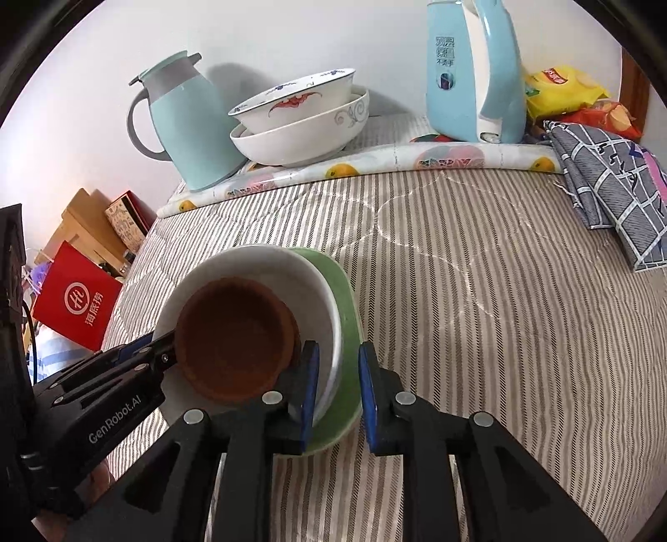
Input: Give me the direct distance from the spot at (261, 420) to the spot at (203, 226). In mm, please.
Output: approximately 324 mm
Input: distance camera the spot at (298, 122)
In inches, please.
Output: approximately 8.9 in
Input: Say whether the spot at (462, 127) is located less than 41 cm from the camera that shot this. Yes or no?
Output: yes
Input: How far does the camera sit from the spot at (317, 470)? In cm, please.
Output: approximately 14.0 cm
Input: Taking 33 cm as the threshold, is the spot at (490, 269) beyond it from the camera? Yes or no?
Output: no
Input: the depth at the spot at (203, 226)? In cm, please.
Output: approximately 31.7 cm
